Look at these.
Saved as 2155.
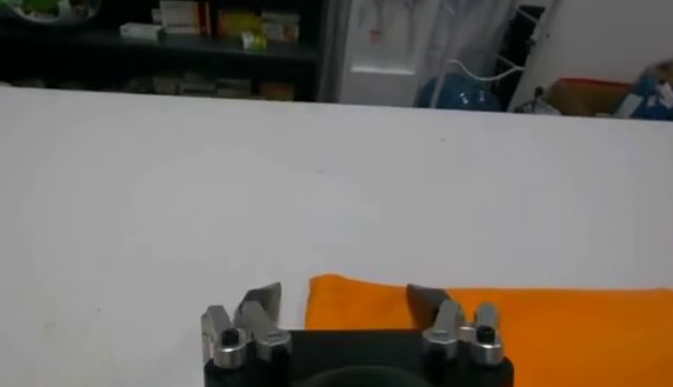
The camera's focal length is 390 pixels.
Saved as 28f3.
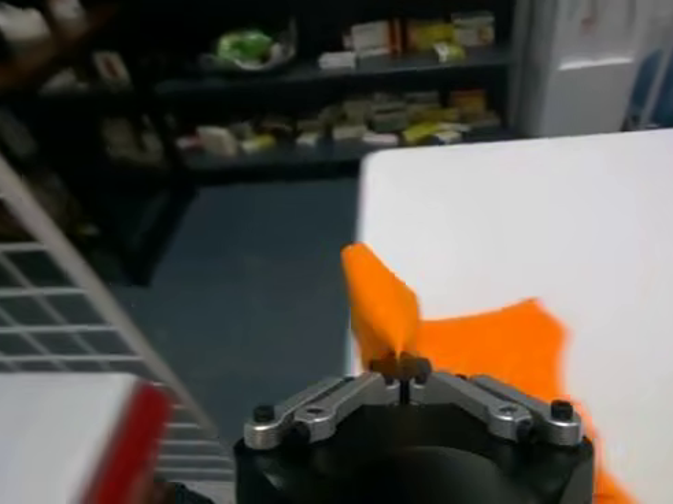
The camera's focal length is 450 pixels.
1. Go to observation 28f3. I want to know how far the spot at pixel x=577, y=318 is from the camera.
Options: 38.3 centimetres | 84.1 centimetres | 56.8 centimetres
38.3 centimetres
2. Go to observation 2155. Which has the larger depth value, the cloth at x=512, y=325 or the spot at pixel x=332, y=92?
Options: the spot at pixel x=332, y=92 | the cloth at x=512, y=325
the spot at pixel x=332, y=92
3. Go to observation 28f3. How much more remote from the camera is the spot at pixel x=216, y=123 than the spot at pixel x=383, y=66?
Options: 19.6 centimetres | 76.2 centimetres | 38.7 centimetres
38.7 centimetres
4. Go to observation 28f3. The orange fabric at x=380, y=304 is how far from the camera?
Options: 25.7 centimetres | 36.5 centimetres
25.7 centimetres
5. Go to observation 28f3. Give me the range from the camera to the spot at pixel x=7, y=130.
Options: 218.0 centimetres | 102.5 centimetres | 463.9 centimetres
218.0 centimetres
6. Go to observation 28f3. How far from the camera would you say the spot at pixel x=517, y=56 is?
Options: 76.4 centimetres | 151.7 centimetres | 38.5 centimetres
151.7 centimetres
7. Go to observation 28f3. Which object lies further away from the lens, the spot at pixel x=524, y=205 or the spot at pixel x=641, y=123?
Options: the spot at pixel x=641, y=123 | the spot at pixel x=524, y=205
the spot at pixel x=641, y=123
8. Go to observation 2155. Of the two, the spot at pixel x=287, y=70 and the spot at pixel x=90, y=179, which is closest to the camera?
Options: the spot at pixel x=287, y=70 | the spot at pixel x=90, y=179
the spot at pixel x=90, y=179
